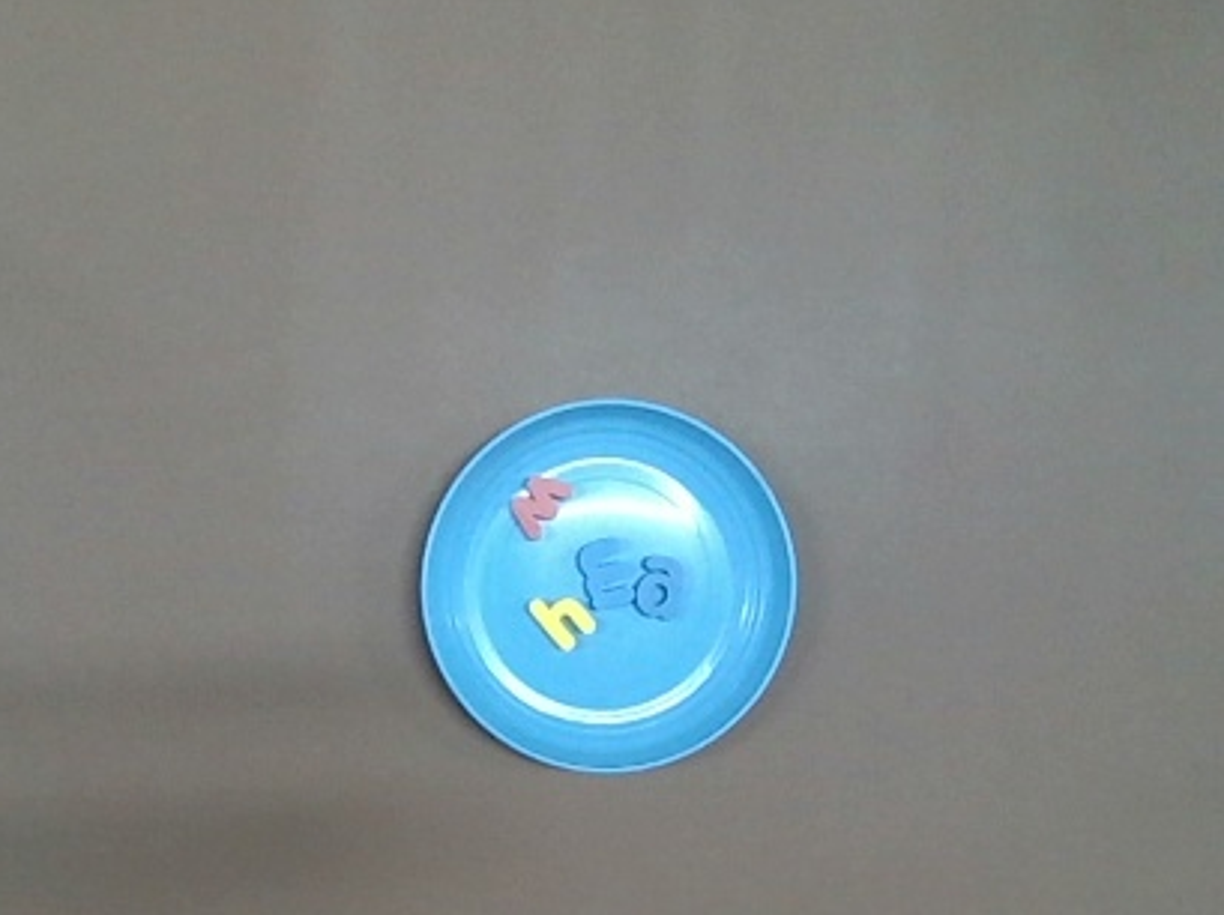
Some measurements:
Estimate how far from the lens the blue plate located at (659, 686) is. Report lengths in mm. That's 631 millimeters.
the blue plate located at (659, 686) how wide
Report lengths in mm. I'd say 199 millimeters.
